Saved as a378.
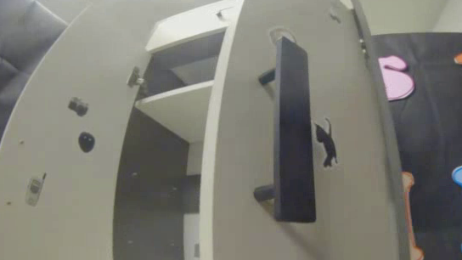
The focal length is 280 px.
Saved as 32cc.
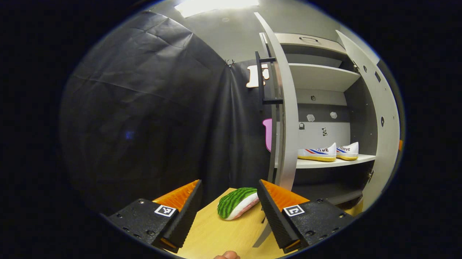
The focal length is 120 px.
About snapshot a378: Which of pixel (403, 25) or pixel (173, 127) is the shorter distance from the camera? Pixel (173, 127).
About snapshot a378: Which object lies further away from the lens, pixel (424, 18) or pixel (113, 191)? Pixel (424, 18).
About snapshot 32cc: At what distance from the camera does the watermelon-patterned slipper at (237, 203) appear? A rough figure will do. 37 centimeters.
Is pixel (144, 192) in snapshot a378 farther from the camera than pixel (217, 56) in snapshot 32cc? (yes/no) No.
